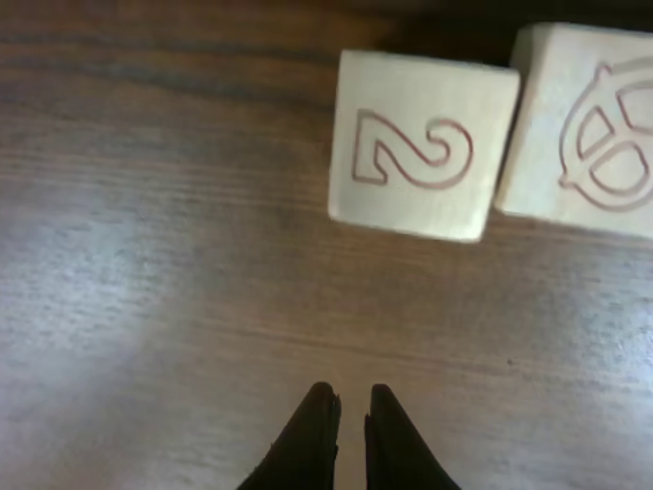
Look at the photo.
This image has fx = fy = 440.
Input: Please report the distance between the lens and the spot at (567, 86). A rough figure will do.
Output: 7 centimeters
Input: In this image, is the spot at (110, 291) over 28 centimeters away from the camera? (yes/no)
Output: no
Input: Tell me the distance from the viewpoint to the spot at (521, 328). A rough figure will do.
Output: 12 centimeters
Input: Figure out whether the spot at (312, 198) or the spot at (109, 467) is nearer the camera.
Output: the spot at (312, 198)
